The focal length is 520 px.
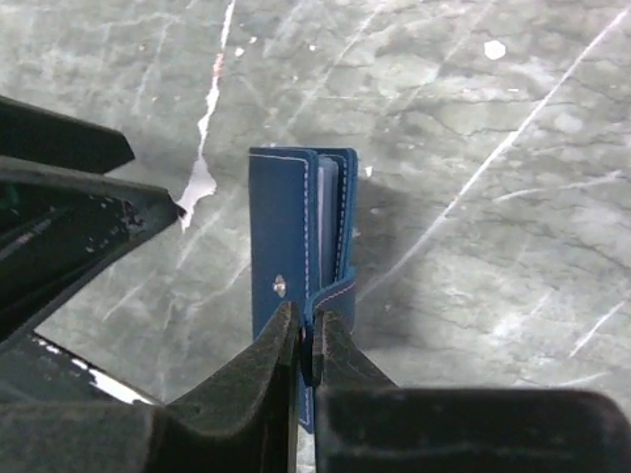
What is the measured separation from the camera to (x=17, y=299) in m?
0.155

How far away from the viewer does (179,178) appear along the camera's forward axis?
10.31 inches

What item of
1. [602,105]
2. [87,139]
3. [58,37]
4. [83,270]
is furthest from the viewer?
[58,37]

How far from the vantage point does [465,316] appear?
0.721 ft

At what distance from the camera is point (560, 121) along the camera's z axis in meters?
0.193

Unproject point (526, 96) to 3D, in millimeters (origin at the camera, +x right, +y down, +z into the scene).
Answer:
(81, -54, 197)

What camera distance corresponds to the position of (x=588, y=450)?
0.100 feet

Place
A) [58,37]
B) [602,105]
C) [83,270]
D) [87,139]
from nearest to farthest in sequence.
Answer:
[83,270]
[602,105]
[87,139]
[58,37]

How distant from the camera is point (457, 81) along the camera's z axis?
20.5 cm

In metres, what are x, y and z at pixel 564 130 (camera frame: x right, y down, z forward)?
(0.095, -0.040, 0.193)

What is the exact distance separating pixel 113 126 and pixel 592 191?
0.747 ft

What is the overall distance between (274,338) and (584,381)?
0.156 metres

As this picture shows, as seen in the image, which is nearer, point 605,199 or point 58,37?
point 605,199

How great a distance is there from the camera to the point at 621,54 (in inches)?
7.18

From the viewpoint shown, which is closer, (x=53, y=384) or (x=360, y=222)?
(x=360, y=222)

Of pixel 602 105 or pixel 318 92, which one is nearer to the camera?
pixel 602 105

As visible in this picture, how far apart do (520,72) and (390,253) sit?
0.293ft

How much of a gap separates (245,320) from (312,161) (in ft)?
0.396

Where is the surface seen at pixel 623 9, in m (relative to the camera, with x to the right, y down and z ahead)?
(0.109, -0.081, 0.180)

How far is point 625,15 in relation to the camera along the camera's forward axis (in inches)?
7.09

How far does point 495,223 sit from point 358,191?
5.9 cm

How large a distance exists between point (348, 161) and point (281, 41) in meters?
0.084

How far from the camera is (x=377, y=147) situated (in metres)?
0.221
